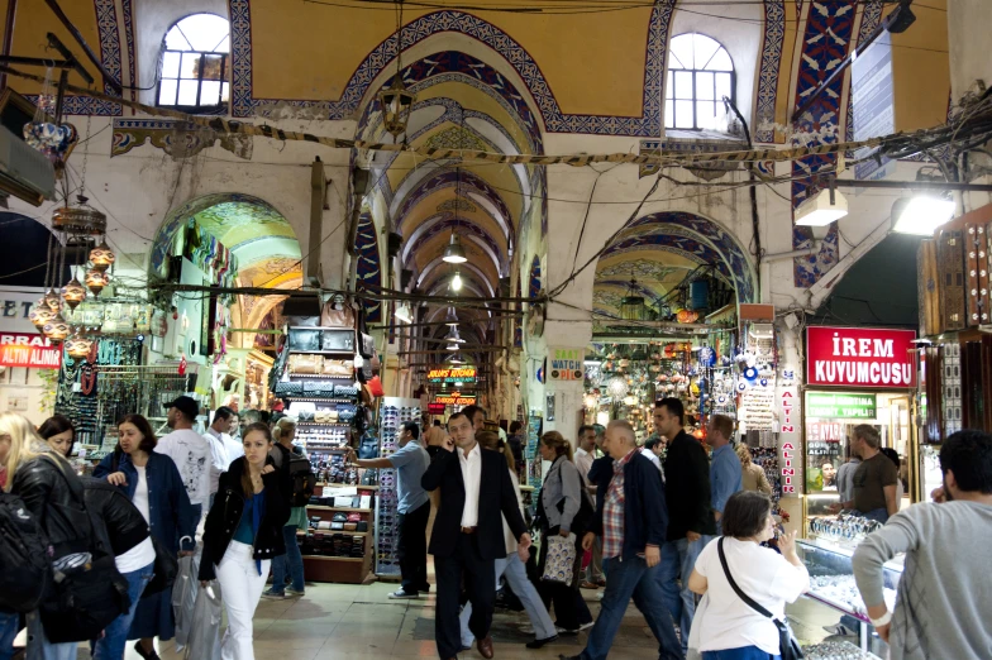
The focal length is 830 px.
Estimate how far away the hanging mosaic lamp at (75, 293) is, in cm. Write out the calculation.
Opposite edges: (65, 302), (82, 284)
Physical size ≈ 26.9 cm
Size in pixels = √((82 − 65)² + (302 − 284)²) = 25 px
Distance = focal length × physical size ÷ size in pixels = 830 × 26.9 ÷ 25 = 893.1 cm
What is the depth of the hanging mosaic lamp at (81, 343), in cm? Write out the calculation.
Opposite edges: (84, 331), (66, 351)
Physical size ≈ 31.1 cm
Size in pixels = √((84 − 66)² + (351 − 331)²) = 27 px
Distance = focal length × physical size ÷ size in pixels = 830 × 31.1 ÷ 27 = 956.0 cm
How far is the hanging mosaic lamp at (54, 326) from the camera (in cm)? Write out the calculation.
Opposite edges: (45, 336), (66, 321)
Physical size ≈ 27.6 cm
Size in pixels = √((66 − 45)² + (336 − 321)²) = 26 px
Distance = focal length × physical size ÷ size in pixels = 830 × 27.6 ÷ 26 = 881.1 cm
